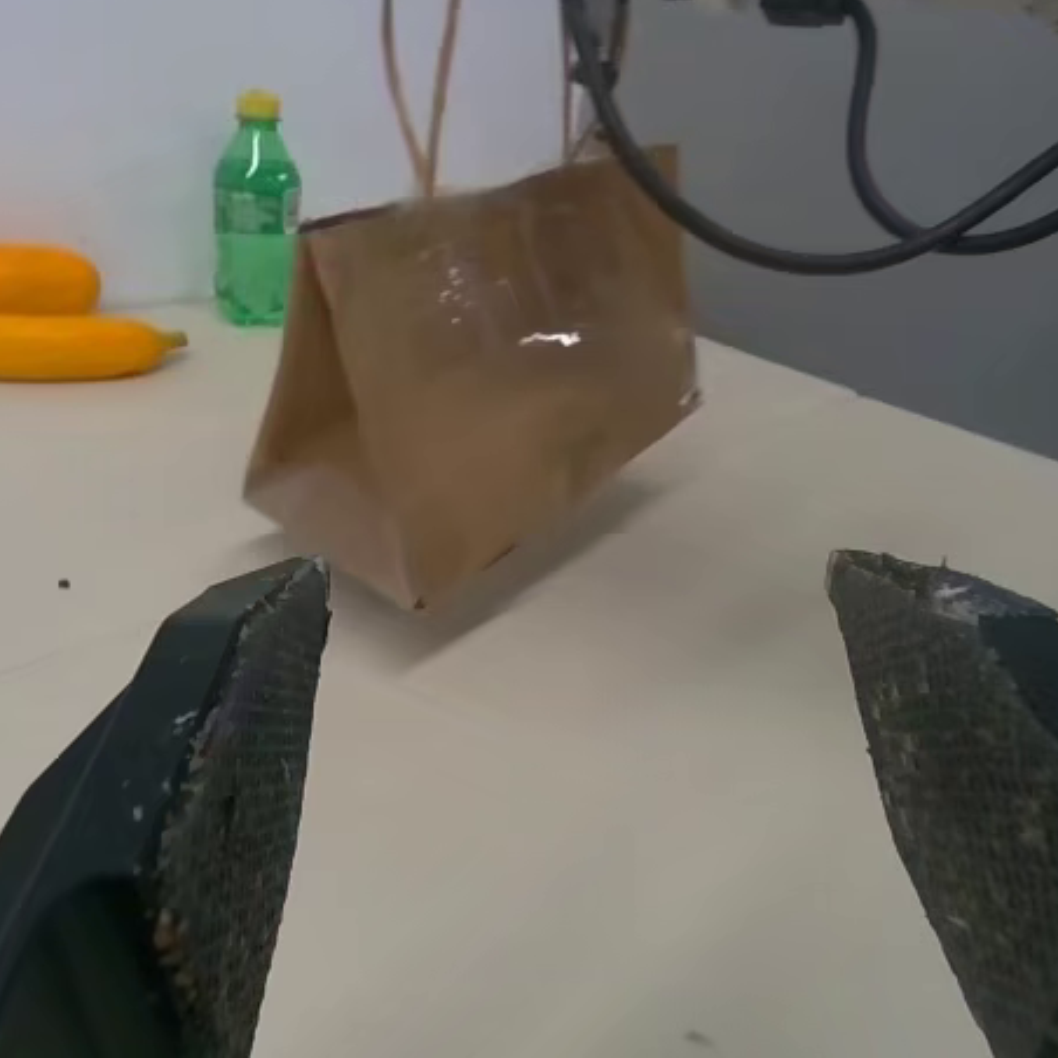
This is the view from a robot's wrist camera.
| the bag at pixel (473, 380) width across | 0.127m |
| nearest pick (the bag at pixel (473, 380), the green soda bottle at pixel (251, 207)) | The bag |
| est. length of the green soda bottle at pixel (251, 207) | 0.164m |
| the green soda bottle at pixel (251, 207) width, estimated | 0.060m |
